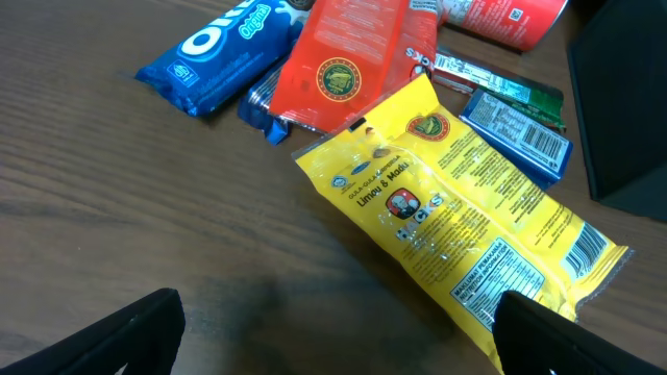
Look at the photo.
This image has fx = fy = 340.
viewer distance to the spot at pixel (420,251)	17.7 centimeters.
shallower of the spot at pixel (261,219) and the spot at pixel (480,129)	The spot at pixel (261,219).
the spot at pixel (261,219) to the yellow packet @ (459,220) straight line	11.1 centimeters.
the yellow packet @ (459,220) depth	18.1 centimeters.
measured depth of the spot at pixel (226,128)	22.4 centimeters.
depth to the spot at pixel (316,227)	19.9 centimeters.
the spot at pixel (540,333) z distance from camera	7.4 centimeters.
